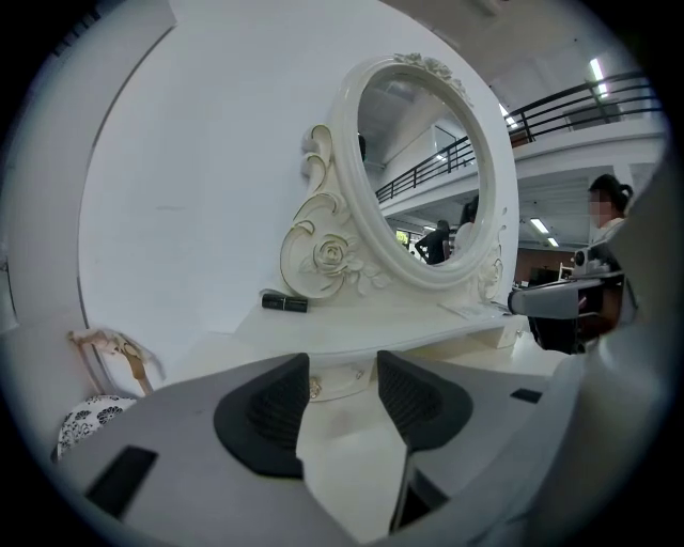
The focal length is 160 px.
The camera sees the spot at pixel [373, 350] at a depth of 6.7 inches.
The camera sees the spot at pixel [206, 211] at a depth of 9.1 inches.
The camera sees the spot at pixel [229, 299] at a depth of 10.3 inches.
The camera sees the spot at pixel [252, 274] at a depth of 10.4 inches.
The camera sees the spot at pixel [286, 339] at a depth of 6.8 inches.
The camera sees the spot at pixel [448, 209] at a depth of 142.6 inches.
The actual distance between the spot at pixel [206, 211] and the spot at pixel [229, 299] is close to 6.6 inches.
